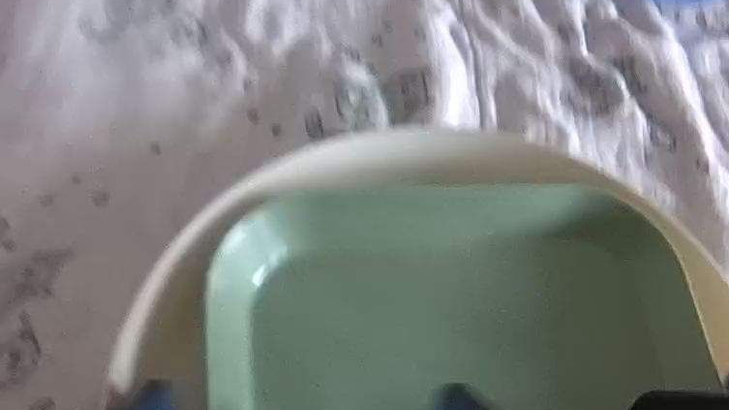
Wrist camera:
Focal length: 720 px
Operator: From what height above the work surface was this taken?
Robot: 19.1cm
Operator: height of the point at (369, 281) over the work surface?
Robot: 1.7cm
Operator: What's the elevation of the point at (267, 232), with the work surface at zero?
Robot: 2.3cm
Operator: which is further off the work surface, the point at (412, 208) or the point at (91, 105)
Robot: the point at (412, 208)
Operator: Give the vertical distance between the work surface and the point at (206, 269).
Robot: 1.8cm
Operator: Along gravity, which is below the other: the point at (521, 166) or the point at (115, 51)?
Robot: the point at (115, 51)
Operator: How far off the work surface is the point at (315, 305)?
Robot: 1.6cm
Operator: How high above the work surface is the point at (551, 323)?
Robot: 1.5cm
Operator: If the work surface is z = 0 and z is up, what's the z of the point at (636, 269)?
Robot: 1.8cm
